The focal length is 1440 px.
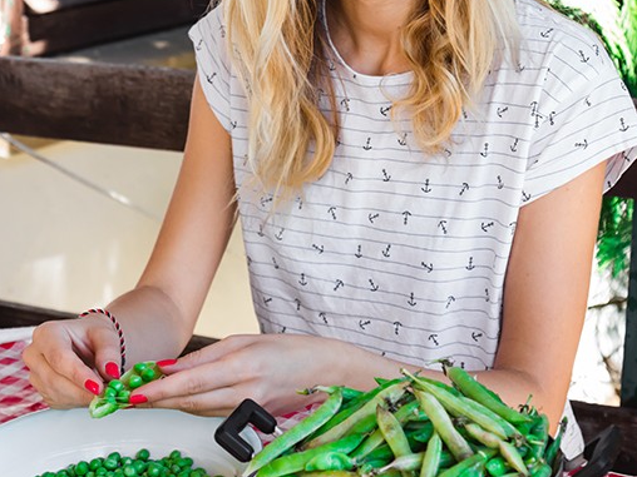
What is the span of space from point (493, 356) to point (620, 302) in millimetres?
1270

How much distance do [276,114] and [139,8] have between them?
2.22 metres

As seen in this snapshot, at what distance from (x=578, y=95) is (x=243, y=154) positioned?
1.46 feet

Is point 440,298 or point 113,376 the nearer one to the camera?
point 113,376

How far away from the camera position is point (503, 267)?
1.70 m

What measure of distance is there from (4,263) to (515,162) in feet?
7.43

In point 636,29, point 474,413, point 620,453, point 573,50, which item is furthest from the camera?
point 636,29

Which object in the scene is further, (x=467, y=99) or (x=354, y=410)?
(x=467, y=99)

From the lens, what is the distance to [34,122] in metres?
2.55

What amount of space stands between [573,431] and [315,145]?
1.51 ft

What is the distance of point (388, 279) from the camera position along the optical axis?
1.77 metres

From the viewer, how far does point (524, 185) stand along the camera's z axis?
165 centimetres

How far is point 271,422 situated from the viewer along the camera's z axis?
1.15 metres

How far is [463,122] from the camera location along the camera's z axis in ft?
5.57

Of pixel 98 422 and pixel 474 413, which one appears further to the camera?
pixel 98 422

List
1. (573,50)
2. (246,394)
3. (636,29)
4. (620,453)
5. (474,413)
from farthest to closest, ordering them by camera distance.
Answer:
(636,29), (620,453), (573,50), (246,394), (474,413)

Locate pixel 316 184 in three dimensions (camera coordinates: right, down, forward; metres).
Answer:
(0.00, -0.07, 1.79)

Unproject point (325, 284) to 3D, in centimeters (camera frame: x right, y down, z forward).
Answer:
(1, 6, 181)

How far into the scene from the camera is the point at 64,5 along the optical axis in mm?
3607

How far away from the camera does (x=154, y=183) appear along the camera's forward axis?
4193mm

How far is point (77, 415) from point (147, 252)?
8.87ft

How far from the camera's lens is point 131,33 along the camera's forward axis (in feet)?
12.7

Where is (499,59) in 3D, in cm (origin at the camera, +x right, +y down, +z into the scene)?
(21, -21, 170)
